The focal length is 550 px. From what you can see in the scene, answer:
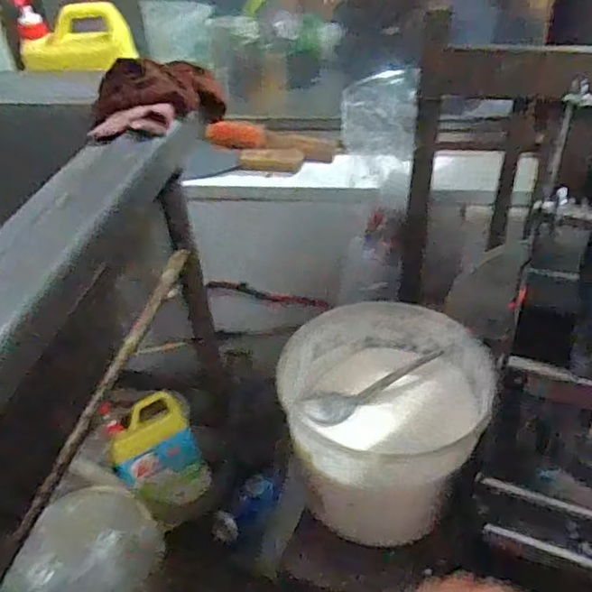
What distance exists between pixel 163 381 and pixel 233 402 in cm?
13.7

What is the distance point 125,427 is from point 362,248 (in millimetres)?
547

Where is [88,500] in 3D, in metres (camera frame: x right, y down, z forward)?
(-0.319, 0.314, 0.843)

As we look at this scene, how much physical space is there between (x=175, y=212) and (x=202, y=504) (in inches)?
21.48

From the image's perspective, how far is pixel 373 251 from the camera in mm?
766

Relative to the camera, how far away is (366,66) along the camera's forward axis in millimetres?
1469

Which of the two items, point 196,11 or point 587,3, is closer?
point 587,3

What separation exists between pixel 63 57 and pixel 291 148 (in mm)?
350

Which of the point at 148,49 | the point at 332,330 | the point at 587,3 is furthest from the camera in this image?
the point at 148,49

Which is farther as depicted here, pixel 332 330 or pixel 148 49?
pixel 148 49

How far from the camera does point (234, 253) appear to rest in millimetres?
963

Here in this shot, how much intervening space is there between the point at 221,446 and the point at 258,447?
7.1 cm

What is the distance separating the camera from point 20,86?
88.5 cm

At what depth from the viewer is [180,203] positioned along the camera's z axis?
0.822 metres

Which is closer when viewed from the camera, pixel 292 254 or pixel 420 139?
pixel 420 139

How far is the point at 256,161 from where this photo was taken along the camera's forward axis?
0.876 meters

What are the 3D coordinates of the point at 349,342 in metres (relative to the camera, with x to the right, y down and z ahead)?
(0.063, 0.054, 0.640)

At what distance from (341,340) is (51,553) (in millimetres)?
542

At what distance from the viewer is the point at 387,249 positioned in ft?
2.436

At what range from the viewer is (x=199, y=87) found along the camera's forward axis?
0.625 meters

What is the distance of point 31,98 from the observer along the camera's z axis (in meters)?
0.897

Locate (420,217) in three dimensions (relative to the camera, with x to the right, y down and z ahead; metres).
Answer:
(0.162, -0.102, 0.710)

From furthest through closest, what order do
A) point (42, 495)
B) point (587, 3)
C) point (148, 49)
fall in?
point (148, 49), point (587, 3), point (42, 495)
